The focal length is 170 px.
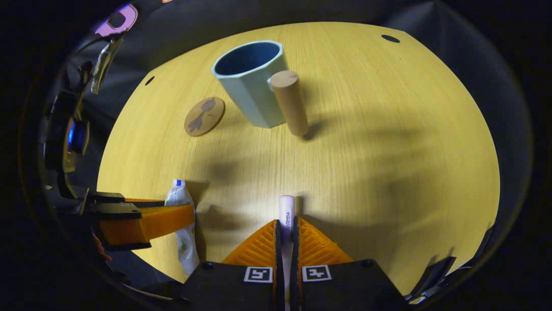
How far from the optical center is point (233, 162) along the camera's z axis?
195 millimetres

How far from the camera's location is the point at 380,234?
0.12 metres

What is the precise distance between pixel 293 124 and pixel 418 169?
0.15 m

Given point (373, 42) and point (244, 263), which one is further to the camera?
point (373, 42)

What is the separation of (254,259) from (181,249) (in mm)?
144

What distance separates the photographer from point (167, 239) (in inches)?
7.09

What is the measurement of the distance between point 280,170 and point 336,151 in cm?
6.5

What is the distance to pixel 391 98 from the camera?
0.551ft

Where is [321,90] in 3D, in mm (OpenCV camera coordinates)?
(61, -100, 201)

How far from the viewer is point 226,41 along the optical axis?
1.224 feet

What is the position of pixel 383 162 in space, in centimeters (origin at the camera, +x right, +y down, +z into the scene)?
(11.3, 0.9, 14.6)

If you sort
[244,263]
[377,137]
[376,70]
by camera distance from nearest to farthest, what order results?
[244,263] → [377,137] → [376,70]

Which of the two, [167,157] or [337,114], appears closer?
[337,114]

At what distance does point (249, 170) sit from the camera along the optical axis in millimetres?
185

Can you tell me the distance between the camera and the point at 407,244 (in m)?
0.10

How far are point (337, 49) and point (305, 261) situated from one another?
1.153 feet

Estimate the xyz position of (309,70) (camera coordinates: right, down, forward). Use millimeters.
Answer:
(51, -152, 223)

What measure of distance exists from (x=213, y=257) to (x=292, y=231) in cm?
12.0

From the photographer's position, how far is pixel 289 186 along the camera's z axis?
0.543ft

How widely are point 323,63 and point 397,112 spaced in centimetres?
14.9

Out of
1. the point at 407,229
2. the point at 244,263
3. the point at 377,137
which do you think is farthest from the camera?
the point at 377,137

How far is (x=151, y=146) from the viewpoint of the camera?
255 mm
